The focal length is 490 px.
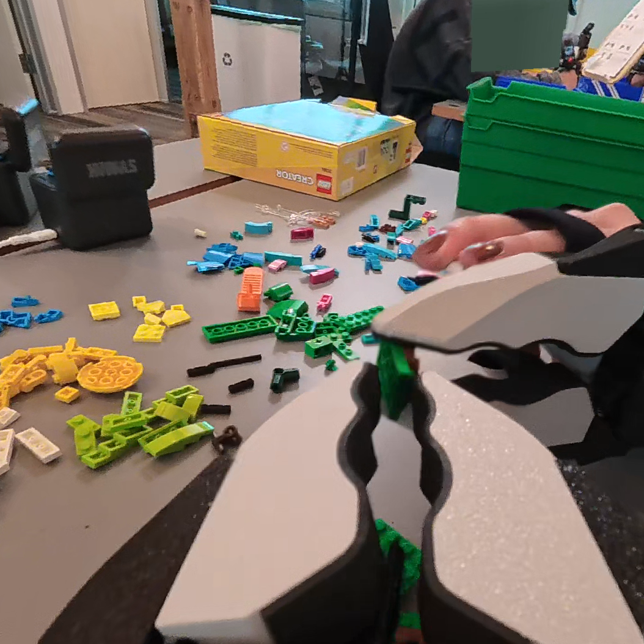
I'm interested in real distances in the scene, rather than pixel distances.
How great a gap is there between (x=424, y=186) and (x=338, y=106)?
0.205 meters

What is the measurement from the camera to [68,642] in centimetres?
6.2

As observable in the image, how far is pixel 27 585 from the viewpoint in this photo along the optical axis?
185 millimetres

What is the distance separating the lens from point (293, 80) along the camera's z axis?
4.704m

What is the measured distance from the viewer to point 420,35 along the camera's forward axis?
6.586 ft

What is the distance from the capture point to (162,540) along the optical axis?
7.6cm

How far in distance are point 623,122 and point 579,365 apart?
463 millimetres

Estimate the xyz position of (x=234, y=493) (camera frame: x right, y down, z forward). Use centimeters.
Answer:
(-1.5, 3.0, 8.5)

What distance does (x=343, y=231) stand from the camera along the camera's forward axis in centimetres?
54.2

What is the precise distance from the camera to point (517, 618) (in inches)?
2.24

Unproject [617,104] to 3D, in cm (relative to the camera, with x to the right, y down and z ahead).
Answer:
(41.4, -29.4, 69.4)

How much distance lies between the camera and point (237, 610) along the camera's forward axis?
0.063 m

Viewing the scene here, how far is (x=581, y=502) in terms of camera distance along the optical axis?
0.075 metres

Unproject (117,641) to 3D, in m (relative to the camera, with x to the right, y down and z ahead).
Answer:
(-0.026, 0.041, 0.061)
